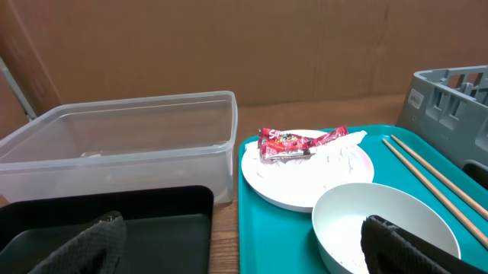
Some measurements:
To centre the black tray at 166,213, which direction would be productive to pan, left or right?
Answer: Left.
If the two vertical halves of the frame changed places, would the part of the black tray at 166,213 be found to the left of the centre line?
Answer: No.
